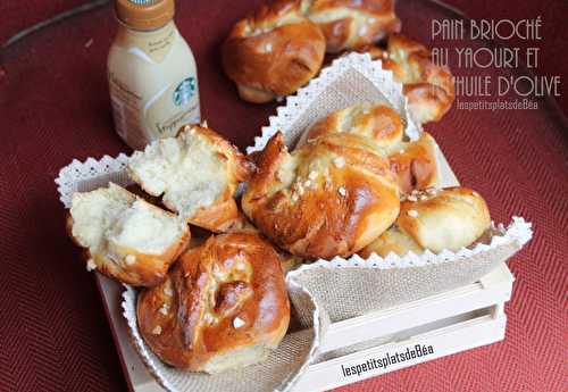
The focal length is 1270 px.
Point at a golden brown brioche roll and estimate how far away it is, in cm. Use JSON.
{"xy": [322, 196], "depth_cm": 81.6}
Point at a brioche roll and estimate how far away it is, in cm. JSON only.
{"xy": [217, 306], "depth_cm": 78.8}
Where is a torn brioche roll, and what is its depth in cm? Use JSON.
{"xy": [194, 176], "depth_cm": 82.4}
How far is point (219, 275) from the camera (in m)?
0.798
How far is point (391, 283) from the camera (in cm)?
82.4
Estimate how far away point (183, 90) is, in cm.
95.7
